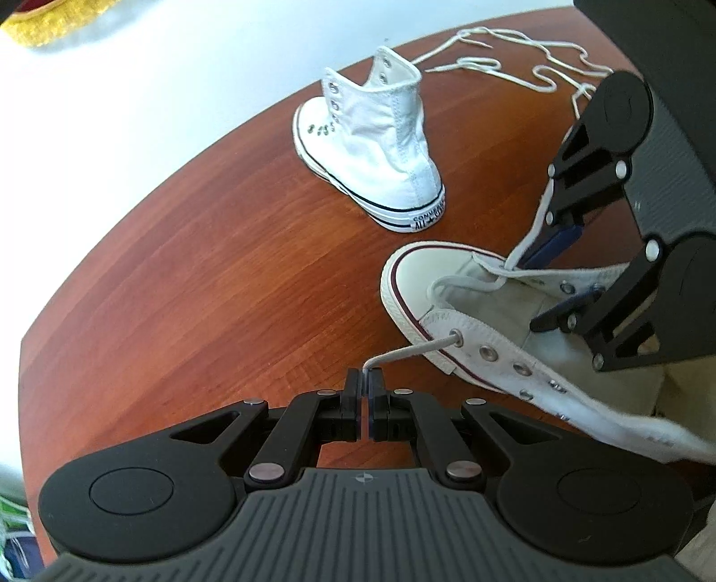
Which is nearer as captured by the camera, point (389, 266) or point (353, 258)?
point (389, 266)

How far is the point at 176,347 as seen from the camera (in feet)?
0.911

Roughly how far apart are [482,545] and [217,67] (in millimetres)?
582

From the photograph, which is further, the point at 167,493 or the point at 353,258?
the point at 353,258

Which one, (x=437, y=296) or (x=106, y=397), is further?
(x=106, y=397)

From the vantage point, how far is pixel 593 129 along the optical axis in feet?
0.384

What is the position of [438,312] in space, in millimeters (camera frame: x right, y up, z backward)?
(41, -12, -188)

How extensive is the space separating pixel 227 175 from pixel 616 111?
424mm

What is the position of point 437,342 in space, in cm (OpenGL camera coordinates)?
(3.8, -2.8, -17.8)

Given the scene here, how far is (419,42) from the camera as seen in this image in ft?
1.616

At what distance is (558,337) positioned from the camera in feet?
0.599

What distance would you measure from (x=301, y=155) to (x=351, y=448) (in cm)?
29.7

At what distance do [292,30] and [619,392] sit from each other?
2.016 feet

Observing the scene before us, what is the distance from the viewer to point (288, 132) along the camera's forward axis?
408 millimetres

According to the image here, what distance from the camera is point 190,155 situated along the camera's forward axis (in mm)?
471

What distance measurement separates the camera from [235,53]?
391 millimetres

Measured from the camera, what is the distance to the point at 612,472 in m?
0.048
